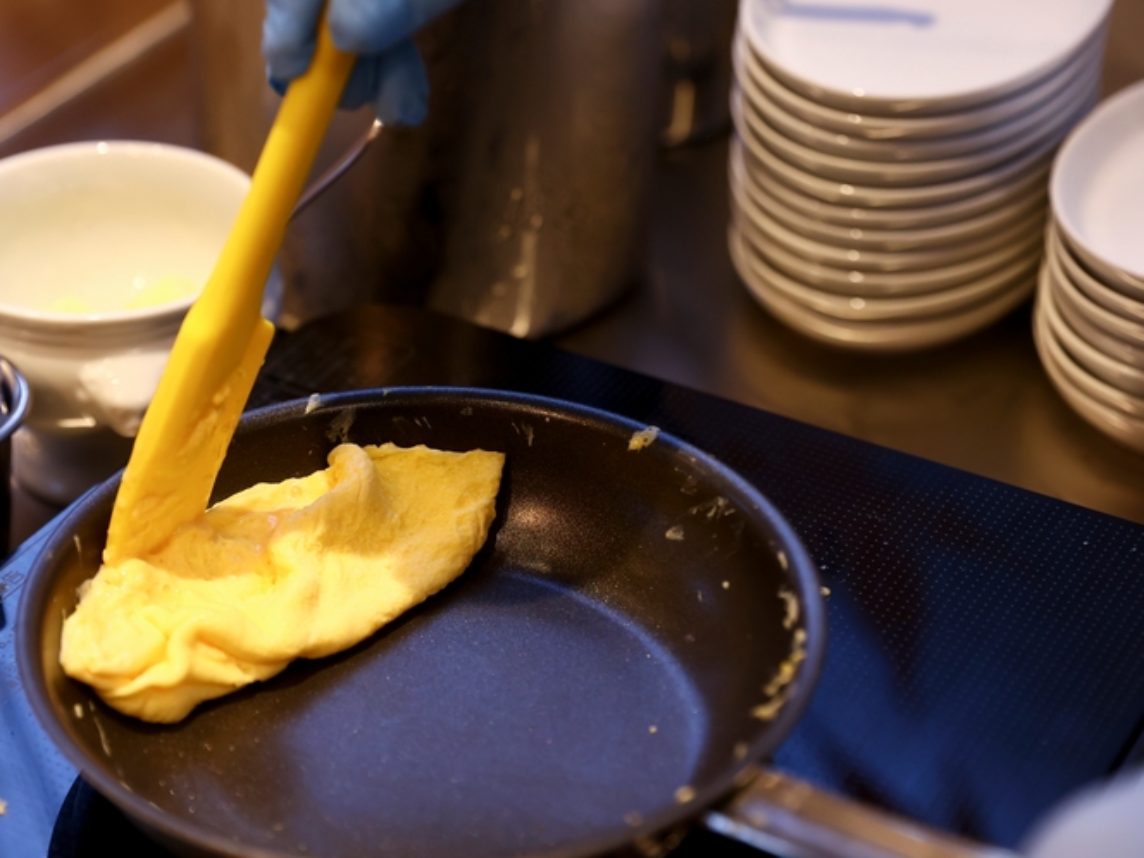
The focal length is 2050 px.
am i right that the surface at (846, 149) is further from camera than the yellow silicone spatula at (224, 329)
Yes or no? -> Yes
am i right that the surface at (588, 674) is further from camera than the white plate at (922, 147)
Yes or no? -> No
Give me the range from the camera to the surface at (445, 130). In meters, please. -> 0.823 m
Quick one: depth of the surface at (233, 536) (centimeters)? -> 69.4 cm
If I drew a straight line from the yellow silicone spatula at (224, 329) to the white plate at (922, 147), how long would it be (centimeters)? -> 30.8 cm
